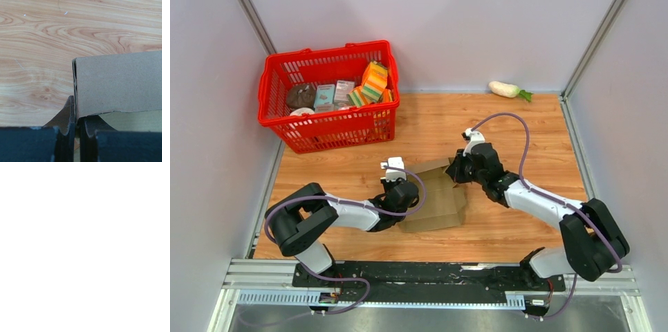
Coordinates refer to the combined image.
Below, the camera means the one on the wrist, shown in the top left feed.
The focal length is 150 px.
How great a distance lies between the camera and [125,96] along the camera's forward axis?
0.09 metres

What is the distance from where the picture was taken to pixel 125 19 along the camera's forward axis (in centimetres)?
23.7

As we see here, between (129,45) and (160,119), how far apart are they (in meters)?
0.11

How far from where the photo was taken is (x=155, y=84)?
9.6cm

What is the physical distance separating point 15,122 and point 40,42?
11.5cm

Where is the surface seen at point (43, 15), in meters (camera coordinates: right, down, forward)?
(-0.059, -0.103, 0.228)

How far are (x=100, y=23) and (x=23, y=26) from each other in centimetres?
11.9

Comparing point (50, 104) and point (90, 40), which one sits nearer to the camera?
point (50, 104)

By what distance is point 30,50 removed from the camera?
20.7cm

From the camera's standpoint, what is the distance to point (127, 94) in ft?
0.30

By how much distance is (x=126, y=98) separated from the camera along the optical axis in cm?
9.2

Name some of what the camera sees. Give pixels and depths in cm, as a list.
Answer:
- upright box wall (149, 81): 9.7 cm

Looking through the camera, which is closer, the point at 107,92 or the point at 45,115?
the point at 107,92

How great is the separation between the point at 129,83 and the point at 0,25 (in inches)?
8.38

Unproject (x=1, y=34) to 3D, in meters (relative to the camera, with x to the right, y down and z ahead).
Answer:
(-0.117, -0.068, 0.212)

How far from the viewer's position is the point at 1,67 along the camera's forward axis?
0.643ft

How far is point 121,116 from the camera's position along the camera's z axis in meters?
0.18

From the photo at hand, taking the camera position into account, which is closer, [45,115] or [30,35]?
[45,115]
